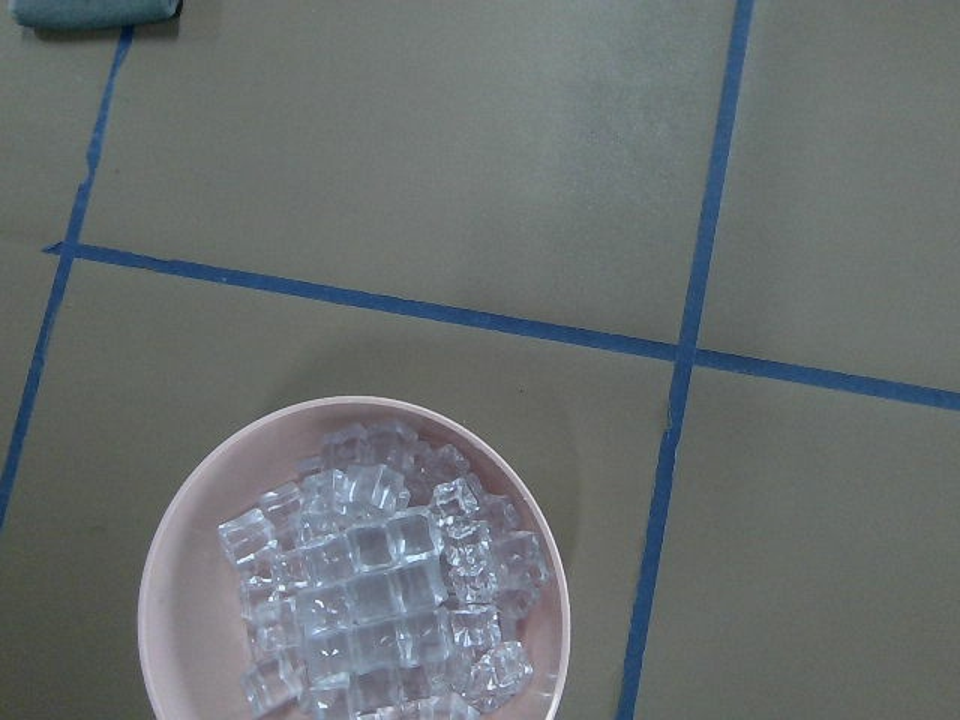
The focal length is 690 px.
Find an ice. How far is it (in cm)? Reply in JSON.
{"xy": [245, 536], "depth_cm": 37.0}
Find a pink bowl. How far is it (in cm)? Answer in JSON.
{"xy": [191, 630], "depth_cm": 35.3}
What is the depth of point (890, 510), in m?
0.381
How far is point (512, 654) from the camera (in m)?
0.348
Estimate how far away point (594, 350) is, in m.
0.411
